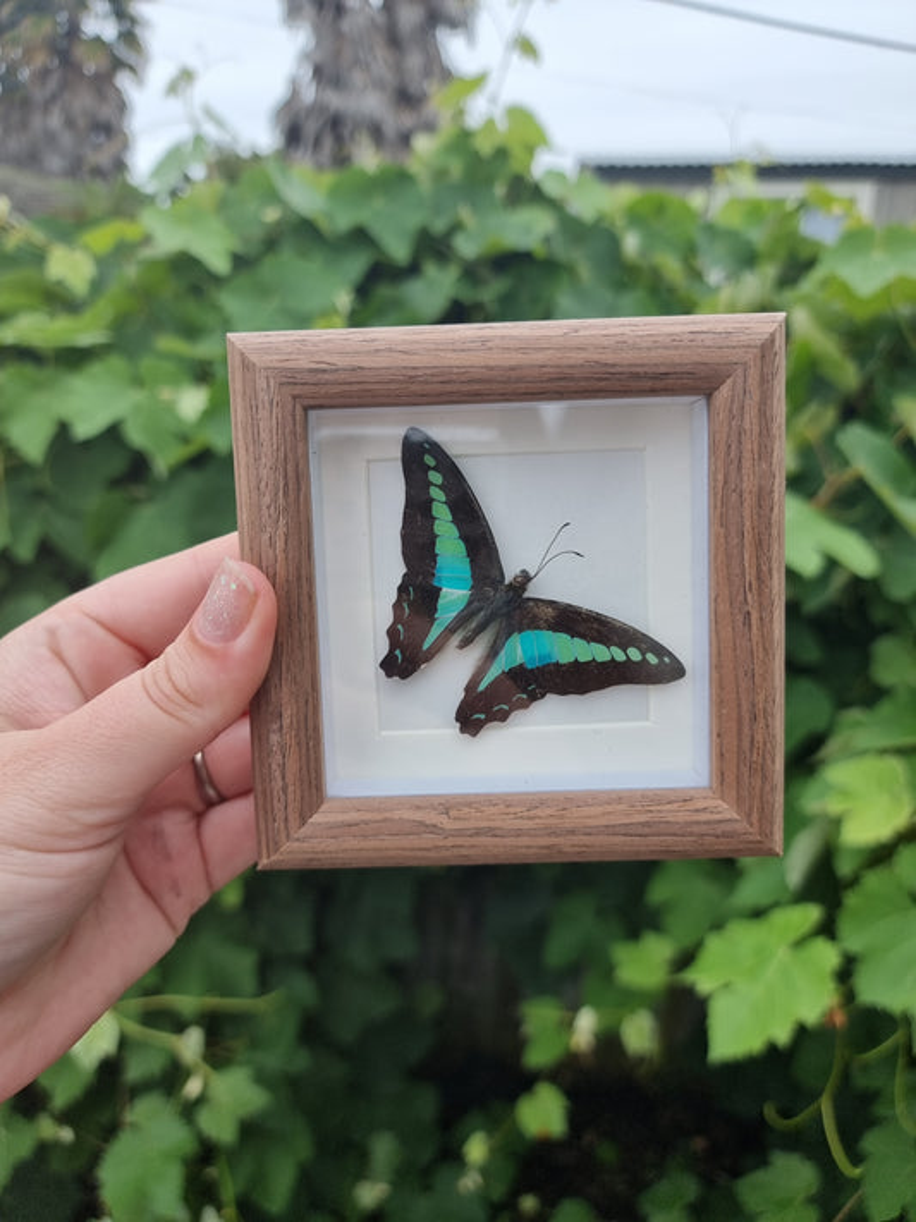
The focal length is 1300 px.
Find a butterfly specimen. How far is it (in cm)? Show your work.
Location: (497, 604)
Edges: (401, 463), (597, 690)
Span in pixels = sqrt((597 - 401)^2 + (690 - 463)^2) = 300 px
Real span: about 6.4 cm
Depth = focal length * real span / span in pixels = 1300 * 6.4 / 300 = 27.7 cm
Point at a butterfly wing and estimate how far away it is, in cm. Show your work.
Location: (437, 557)
Edges: (428, 660), (440, 446)
Span in pixels = sqrt((440 - 428)^2 + (660 - 446)^2) = 214 px
Real span: about 4.6 cm
Depth = focal length * real span / span in pixels = 1300 * 4.6 / 214 = 27.9 cm
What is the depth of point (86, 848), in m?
0.311
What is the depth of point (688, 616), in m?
0.279
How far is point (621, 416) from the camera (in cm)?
27.5
